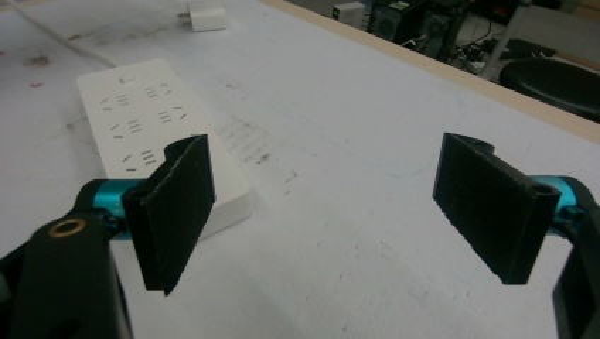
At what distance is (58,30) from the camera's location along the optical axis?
42.2cm

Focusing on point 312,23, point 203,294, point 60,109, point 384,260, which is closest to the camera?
point 203,294

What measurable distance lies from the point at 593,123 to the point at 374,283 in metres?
0.336

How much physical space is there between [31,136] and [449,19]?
164.0cm

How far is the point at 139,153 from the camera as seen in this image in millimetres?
234

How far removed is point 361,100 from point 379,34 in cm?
132.2

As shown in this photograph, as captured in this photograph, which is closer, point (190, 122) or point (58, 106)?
point (190, 122)

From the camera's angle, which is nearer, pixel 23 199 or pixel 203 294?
pixel 203 294

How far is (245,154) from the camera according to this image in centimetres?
28.0

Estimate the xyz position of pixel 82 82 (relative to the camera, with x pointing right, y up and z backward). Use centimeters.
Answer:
(-20.9, 8.5, -29.4)

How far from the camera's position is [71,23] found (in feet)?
1.445

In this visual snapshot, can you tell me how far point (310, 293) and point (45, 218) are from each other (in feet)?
0.663

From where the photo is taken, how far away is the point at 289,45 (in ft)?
1.408

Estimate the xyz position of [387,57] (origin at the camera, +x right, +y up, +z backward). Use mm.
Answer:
(121, 155, -419)

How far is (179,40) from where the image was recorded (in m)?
0.425

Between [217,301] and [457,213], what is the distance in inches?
6.04

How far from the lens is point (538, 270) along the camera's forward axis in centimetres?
21.5

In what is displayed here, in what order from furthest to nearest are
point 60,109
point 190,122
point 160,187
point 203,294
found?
point 60,109
point 190,122
point 203,294
point 160,187

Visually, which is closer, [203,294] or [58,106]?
[203,294]

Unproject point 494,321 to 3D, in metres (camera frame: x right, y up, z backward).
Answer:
(0.122, -0.095, -0.190)

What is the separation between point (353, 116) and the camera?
12.83 inches

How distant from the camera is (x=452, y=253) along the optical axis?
221 mm

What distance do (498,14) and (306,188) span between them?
261.9 centimetres
